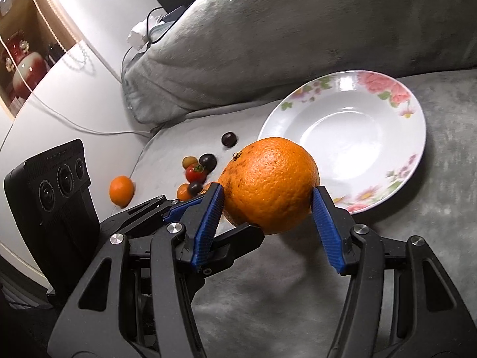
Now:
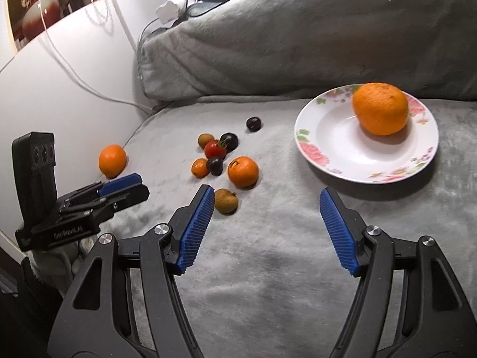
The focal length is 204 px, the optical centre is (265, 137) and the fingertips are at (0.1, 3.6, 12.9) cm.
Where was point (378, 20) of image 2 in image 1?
out of view
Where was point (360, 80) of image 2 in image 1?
[332, 69]
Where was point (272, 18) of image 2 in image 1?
[217, 27]
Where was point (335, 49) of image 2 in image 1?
[292, 42]
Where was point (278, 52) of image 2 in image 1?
[235, 60]
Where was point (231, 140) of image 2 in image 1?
[208, 161]
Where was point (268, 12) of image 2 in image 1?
[212, 22]
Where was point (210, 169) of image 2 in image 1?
[191, 194]
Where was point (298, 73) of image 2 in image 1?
[262, 76]
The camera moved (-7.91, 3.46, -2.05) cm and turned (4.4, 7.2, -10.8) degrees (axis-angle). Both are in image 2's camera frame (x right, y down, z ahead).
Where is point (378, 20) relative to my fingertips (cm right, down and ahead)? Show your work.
Match in image 1: out of view, so can't triangulate
Depth ≈ 21.4 cm
Right of the camera ≈ 15.7 cm
Down from the camera ≈ -16.2 cm
From the fingertips = (right, down, depth) - fingertips = (15.7, -16.2, 21.4) - (0.1, 3.6, 12.9) = (15.6, -19.8, 8.5) cm
Between the fingers? no
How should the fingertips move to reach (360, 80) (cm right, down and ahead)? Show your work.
Match in image 1: (332, 69)
Lens distortion: too large to triangulate
Depth ≈ 28.7 cm
Right of the camera ≈ 15.1 cm
Down from the camera ≈ -9.1 cm
From the fingertips = (right, down, depth) - fingertips = (15.1, -9.1, 28.7) - (0.1, 3.6, 12.9) = (15.0, -12.7, 15.8) cm
Between the fingers? no
